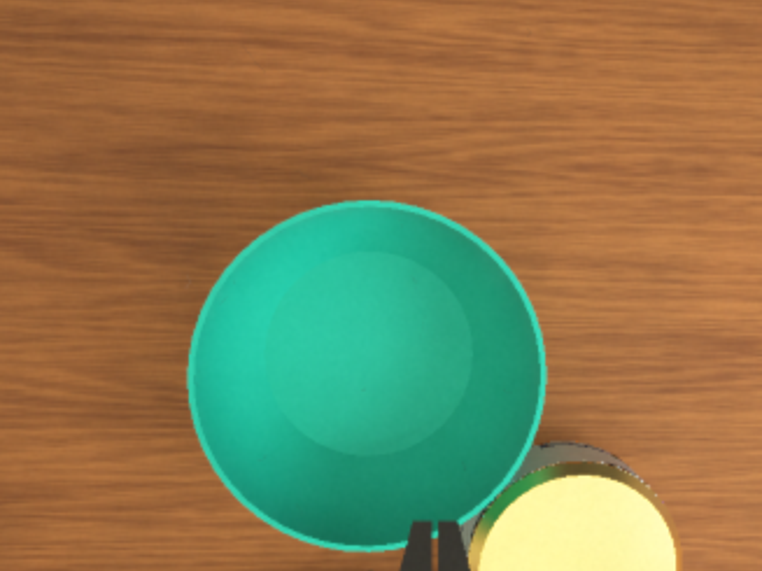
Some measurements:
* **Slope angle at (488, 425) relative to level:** 62°
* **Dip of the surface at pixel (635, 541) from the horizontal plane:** 0°
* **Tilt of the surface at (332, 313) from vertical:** 90°
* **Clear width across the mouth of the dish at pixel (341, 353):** 11.8 cm
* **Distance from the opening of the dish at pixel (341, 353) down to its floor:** 4.5 cm
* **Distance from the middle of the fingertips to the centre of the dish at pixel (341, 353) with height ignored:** 1.1 cm
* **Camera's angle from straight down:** 6°
